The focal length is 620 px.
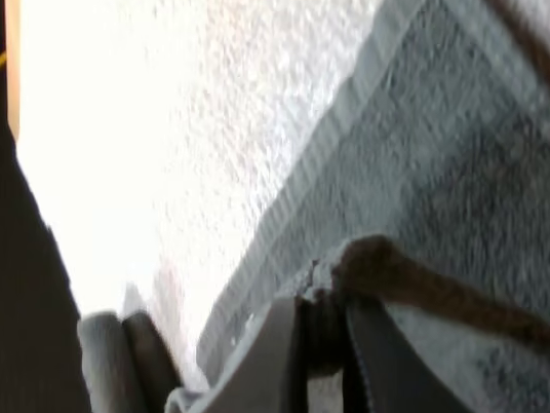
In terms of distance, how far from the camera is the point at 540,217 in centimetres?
15.5

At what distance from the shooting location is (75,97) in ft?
1.63

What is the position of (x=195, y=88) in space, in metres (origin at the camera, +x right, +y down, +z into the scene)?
(-0.039, -0.058, 0.310)

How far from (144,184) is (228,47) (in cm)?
16.7

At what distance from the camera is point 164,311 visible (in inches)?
17.59

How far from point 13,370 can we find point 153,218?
55.7cm

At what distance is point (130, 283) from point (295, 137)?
0.988ft

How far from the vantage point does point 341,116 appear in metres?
0.22

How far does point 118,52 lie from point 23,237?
1.958 ft

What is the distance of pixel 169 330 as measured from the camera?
0.45m

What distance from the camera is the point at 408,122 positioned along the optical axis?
0.616 feet

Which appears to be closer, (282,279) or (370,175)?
(370,175)

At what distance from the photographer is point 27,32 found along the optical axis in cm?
57.4

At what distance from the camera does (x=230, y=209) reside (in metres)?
0.31

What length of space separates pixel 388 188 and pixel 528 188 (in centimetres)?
5.5

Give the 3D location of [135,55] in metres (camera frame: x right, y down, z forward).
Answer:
(-0.080, -0.087, 0.364)

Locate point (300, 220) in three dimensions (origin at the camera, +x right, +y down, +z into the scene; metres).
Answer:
(0.010, 0.006, 0.258)

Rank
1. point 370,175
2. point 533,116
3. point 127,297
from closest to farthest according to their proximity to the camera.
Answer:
point 533,116
point 370,175
point 127,297

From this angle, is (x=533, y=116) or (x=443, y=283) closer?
(x=533, y=116)

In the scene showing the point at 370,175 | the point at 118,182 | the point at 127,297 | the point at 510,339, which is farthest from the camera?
the point at 127,297

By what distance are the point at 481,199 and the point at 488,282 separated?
1.00 inches

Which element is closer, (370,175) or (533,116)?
(533,116)

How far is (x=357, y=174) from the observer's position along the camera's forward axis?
21.6 centimetres
